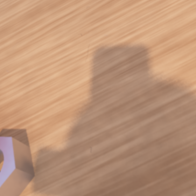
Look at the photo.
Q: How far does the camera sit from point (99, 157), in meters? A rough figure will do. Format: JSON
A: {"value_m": 0.13}
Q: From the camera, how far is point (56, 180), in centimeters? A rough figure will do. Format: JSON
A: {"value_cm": 14}
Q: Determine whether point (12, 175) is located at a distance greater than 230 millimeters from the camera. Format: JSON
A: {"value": false}
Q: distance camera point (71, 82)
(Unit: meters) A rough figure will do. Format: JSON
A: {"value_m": 0.18}
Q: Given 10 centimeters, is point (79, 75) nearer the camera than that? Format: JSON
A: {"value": false}
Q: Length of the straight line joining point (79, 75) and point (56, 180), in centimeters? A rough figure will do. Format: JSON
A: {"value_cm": 8}
